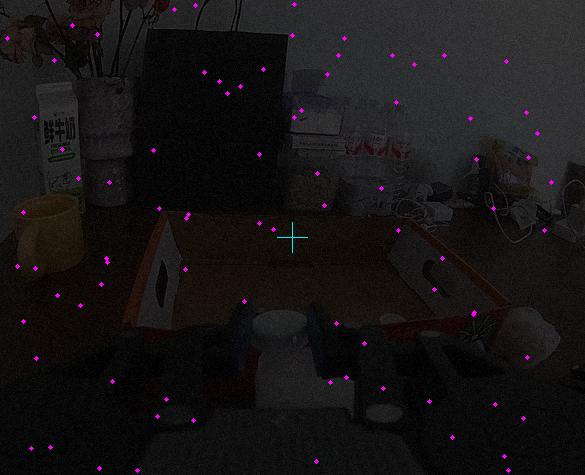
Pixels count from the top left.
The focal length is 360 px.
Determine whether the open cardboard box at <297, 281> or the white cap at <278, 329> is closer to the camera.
the white cap
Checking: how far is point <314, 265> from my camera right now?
481 mm
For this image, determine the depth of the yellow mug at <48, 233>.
353 mm
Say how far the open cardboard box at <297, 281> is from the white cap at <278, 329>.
309 mm
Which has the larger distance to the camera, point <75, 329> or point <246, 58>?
point <246, 58>
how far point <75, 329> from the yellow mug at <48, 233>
134 mm
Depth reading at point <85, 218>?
539 mm
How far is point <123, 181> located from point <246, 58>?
316 mm
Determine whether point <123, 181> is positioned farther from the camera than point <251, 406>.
yes
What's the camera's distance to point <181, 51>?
533 mm
